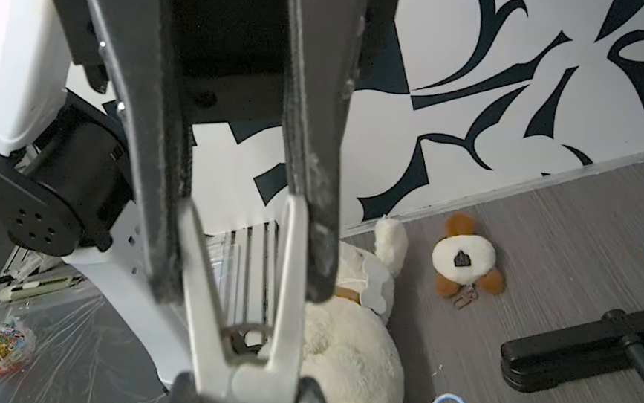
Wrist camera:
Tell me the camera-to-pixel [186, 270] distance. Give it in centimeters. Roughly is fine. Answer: 10cm
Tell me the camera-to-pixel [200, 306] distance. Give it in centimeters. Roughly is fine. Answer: 9cm
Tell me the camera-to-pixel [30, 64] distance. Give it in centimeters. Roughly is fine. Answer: 28cm
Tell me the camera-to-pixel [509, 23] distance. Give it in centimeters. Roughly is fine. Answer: 66cm
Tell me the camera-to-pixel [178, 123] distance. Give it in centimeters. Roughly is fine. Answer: 10cm
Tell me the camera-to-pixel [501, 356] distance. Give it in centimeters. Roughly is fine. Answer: 60cm
